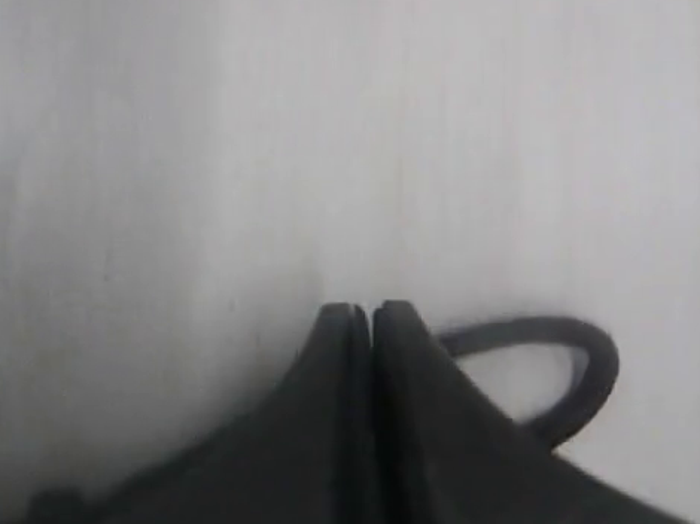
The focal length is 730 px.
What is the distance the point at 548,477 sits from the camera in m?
0.07

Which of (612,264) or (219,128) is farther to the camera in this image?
(612,264)

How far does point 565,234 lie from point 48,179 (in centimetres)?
12.8

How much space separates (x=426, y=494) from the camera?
65mm

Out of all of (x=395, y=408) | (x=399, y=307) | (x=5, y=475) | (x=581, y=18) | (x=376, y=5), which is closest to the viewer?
(x=395, y=408)

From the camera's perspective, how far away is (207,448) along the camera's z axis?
158mm

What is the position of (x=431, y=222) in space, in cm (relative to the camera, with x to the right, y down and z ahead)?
(2.0, -1.0, 17.8)

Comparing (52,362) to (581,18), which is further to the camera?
(581,18)

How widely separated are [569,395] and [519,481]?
5.47 inches

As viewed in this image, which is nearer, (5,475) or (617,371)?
(5,475)

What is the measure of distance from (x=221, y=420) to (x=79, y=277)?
0.138 ft

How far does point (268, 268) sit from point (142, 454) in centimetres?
4.5

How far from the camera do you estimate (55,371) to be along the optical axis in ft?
0.48

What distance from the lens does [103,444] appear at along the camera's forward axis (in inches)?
5.91

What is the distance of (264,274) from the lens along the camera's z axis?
0.16 m

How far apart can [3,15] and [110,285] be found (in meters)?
0.06

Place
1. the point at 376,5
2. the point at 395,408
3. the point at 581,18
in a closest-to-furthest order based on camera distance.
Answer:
the point at 395,408
the point at 376,5
the point at 581,18

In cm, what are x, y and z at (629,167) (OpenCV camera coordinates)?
(7.8, -2.7, 20.3)

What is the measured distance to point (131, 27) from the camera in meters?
0.14

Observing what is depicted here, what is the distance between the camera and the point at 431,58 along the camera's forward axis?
17.4 cm

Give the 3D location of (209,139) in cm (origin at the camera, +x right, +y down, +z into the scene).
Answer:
(-3.0, -2.6, 15.4)

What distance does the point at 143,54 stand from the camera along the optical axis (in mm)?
147
